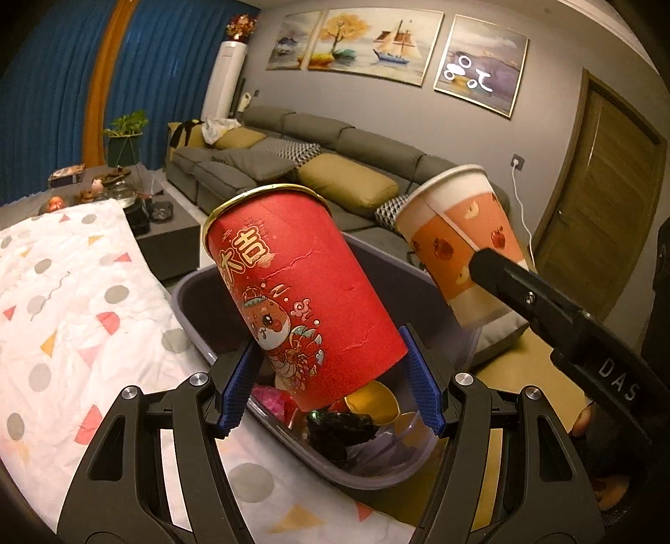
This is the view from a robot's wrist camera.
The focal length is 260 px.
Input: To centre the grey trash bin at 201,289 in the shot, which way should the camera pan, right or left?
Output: Left.
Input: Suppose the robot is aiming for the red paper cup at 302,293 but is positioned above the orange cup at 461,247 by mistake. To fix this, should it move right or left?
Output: Left.
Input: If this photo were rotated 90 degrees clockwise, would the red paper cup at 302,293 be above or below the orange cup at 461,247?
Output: Above.
